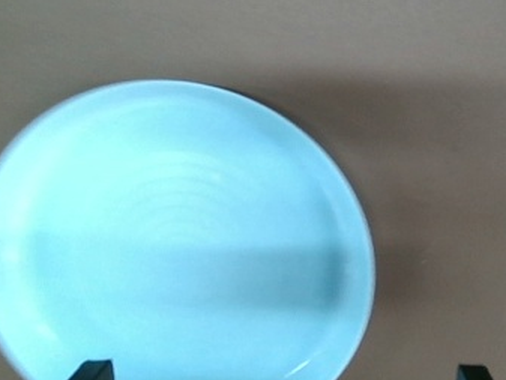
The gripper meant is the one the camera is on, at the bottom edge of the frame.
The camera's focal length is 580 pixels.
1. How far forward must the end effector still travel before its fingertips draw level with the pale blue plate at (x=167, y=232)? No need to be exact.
5 in.
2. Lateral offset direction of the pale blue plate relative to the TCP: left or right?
Left.
